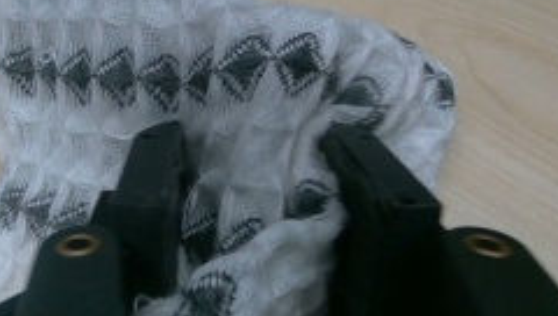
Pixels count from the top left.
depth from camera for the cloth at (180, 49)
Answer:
9.3 cm
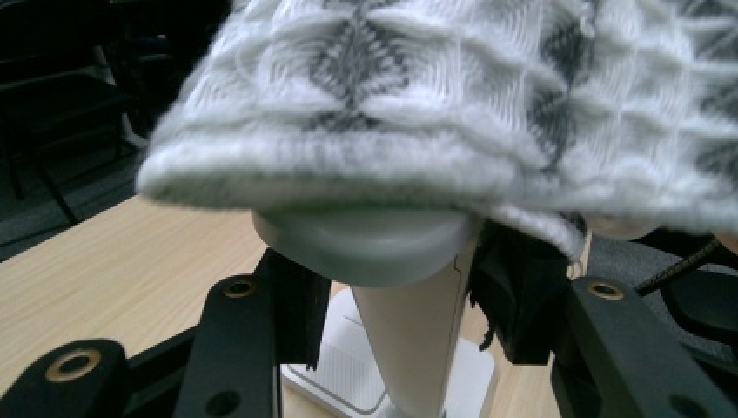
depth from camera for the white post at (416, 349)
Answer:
16.9 cm
